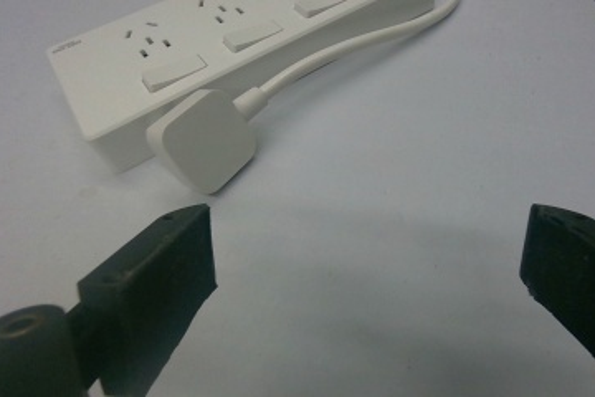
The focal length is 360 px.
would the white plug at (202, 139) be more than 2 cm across yes
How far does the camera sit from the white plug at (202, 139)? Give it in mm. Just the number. 150
